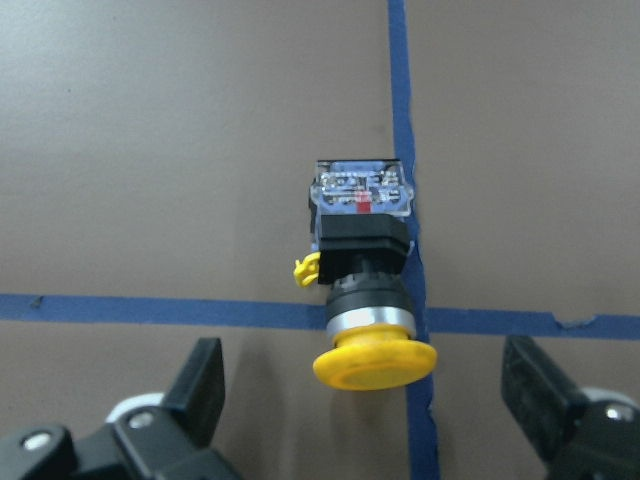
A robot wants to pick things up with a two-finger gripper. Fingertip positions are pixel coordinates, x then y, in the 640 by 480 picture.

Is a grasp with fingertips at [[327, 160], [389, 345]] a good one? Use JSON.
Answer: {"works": false, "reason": "finger_hits_object"}

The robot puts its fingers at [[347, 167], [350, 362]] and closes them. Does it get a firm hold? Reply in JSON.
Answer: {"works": false, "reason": "finger_hits_object"}

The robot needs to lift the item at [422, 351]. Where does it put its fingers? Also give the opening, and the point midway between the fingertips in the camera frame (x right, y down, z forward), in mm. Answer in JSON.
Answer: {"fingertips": [[264, 276], [426, 269]], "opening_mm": 64, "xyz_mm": [7, 14, 184]}

